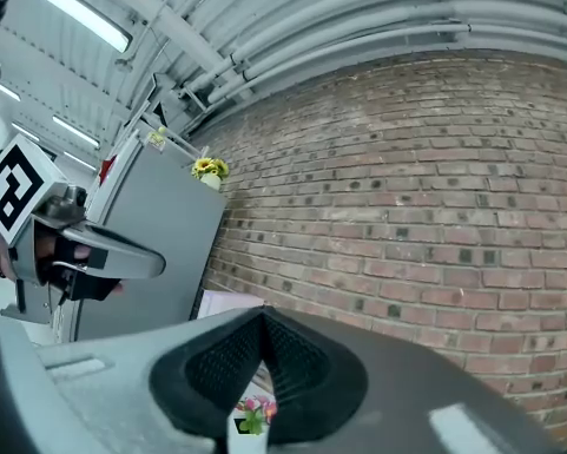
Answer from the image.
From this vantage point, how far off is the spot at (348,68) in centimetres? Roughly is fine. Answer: 93 centimeters
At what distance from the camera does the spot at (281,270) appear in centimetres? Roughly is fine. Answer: 69 centimeters
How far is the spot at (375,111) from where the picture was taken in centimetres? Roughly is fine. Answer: 71 centimeters
